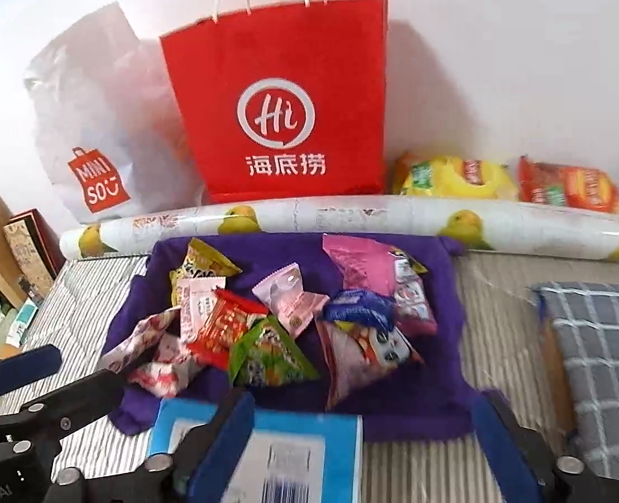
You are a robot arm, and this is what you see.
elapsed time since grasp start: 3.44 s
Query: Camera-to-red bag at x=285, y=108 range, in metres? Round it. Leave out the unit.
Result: 0.34
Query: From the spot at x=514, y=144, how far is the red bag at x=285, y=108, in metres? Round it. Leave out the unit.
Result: 0.34
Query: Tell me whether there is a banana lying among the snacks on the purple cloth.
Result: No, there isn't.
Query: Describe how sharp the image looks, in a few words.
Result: Somewhat soft and slightly blurry.
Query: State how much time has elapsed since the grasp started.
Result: 3.44 s have elapsed since the grasp started.
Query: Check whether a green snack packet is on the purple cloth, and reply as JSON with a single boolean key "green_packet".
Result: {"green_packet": true}
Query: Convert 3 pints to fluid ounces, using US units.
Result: Three US pints equal 48 US fluid ounces.
